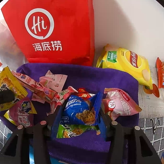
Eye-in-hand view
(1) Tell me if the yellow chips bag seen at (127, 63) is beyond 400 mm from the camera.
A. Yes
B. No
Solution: B
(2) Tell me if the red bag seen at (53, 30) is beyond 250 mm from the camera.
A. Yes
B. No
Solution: B
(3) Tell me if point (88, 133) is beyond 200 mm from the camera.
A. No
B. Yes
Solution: A
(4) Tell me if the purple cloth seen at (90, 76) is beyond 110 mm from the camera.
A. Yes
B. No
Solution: A
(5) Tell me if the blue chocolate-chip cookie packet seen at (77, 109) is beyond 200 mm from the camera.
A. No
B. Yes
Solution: A
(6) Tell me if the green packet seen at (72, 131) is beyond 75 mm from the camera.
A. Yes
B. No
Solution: A
